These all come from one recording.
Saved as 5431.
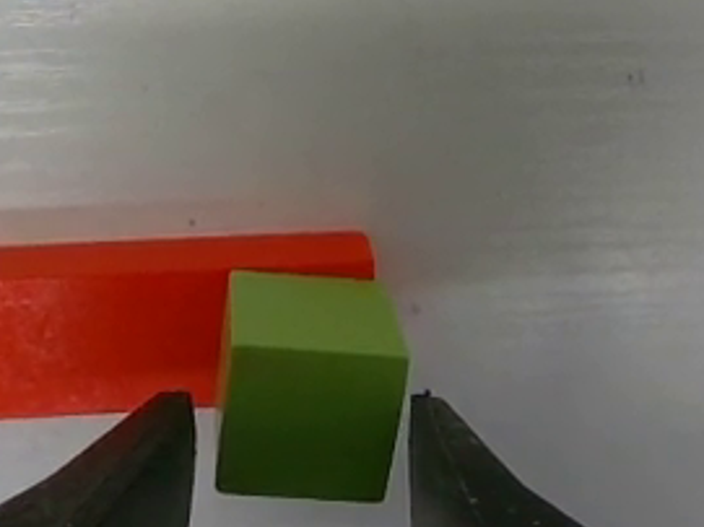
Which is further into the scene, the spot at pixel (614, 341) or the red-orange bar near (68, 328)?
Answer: The spot at pixel (614, 341).
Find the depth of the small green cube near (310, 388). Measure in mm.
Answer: 139 mm.
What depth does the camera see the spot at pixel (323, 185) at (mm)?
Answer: 167 mm.
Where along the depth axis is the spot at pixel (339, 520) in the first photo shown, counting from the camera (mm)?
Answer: 192 mm.
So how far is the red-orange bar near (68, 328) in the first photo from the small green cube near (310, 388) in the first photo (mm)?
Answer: 44 mm.
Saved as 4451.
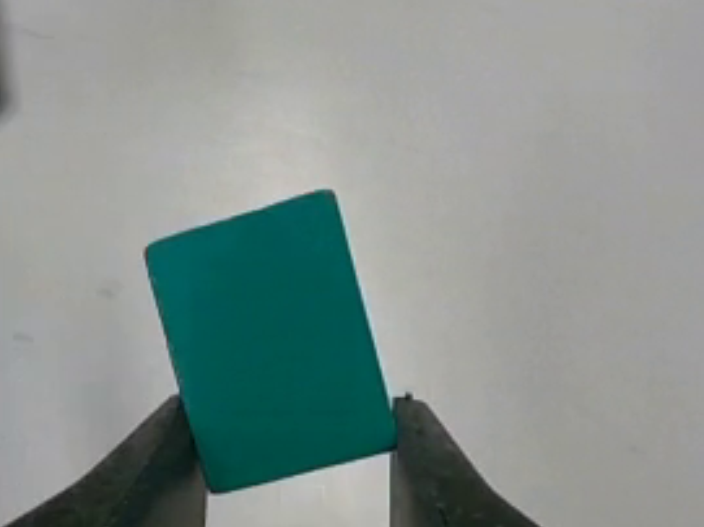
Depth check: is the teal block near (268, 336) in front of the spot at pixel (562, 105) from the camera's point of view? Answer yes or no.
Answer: Yes.
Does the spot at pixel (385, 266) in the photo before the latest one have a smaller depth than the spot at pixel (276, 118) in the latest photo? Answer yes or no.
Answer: Yes.
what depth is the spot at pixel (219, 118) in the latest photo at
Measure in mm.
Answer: 445 mm.
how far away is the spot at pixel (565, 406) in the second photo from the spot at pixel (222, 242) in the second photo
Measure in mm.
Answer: 302 mm.
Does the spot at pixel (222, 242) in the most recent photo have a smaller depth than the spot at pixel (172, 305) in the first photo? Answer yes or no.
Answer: Yes.
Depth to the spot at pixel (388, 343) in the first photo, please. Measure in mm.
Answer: 141 mm.
